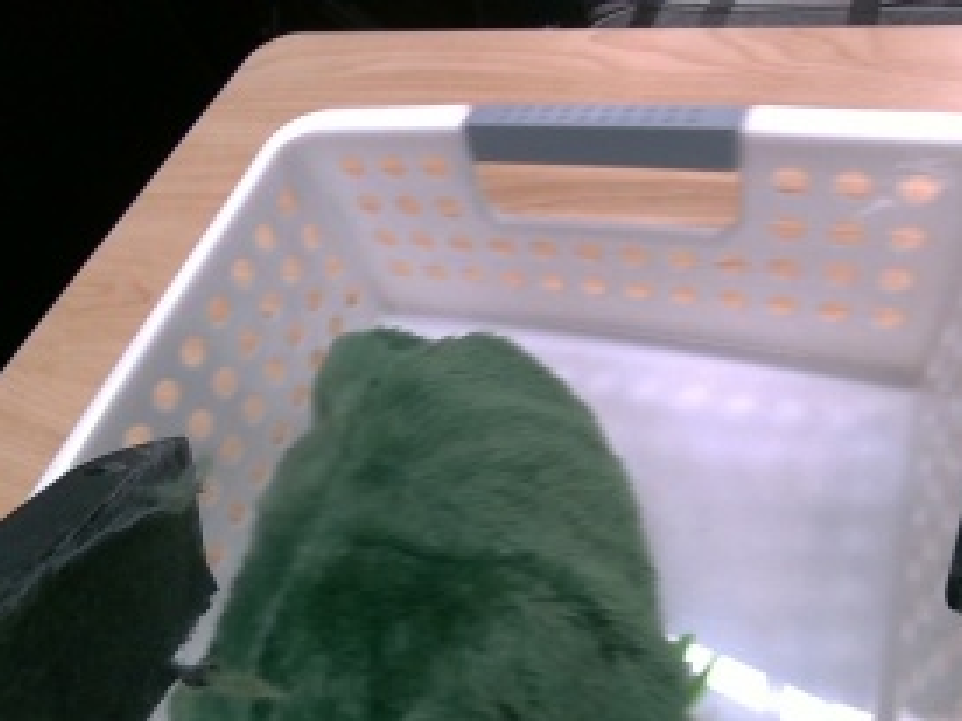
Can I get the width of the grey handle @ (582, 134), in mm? Approx. 14 millimeters.
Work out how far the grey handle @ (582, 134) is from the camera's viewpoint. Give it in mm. Approx. 206 millimeters.
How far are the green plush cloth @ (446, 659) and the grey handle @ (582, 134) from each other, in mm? Approx. 140 millimeters.
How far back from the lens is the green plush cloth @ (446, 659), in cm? Approx. 15.2 centimeters.
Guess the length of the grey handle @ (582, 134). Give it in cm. Approx. 7.5 centimeters.
